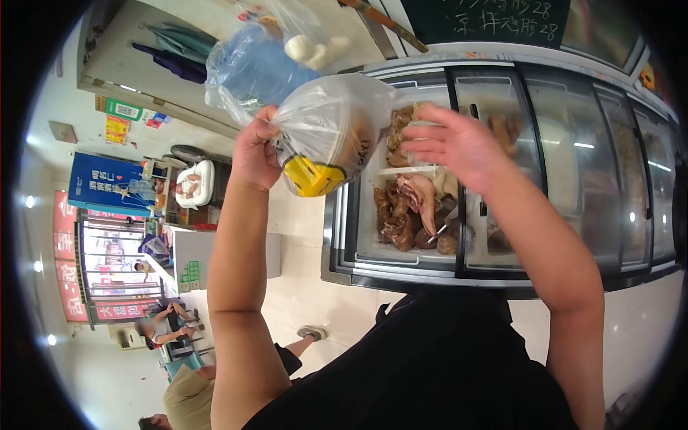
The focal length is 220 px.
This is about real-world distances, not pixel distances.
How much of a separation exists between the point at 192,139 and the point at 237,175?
1.600m

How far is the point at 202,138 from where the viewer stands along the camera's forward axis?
1.267 meters

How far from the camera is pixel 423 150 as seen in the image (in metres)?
0.304

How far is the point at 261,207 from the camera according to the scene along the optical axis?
302mm

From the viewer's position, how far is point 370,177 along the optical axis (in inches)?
32.55

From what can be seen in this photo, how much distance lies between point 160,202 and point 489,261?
2950mm

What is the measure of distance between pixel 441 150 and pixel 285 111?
0.219 meters

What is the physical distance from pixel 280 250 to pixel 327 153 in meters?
1.773

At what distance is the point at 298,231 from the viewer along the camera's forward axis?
1719 mm

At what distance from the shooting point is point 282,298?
71.69 inches

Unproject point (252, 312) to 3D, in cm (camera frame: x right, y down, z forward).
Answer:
(-18.1, 17.4, 33.1)

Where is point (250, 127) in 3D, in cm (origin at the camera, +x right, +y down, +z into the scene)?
(-12.5, -10.3, 22.7)

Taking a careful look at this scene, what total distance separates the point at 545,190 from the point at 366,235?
2.075 ft

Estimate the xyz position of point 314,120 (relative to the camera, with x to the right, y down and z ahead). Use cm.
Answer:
(-4.6, -10.5, 23.1)

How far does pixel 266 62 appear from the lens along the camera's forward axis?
47.8cm

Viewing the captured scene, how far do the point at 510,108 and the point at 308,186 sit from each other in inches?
32.88

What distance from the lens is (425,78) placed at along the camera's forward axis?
665 millimetres

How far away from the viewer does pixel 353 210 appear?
73.5 cm

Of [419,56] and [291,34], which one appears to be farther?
[419,56]
